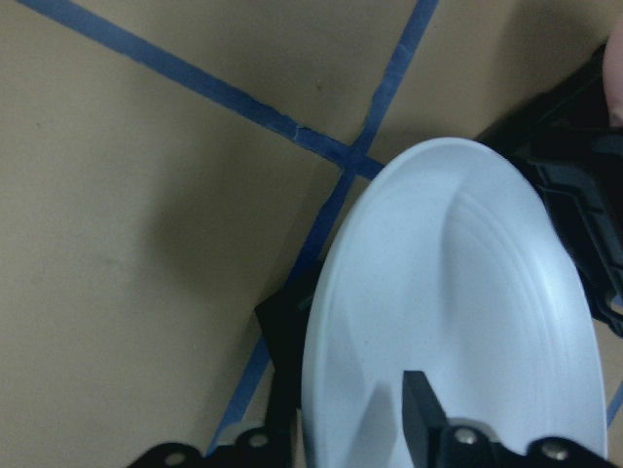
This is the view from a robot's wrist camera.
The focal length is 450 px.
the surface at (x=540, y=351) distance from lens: 9.2 inches
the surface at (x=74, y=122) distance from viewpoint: 7.3 inches
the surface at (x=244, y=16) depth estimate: 7.7 inches
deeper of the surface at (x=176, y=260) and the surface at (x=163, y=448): The surface at (x=176, y=260)
